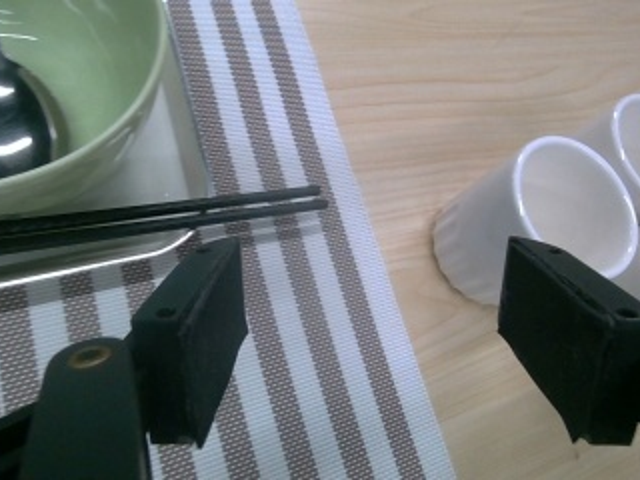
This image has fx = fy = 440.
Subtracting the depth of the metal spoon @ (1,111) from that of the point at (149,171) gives 37 mm.
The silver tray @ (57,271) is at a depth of 172 mm.
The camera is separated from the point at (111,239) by 179 mm.
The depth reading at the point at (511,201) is 166 mm.
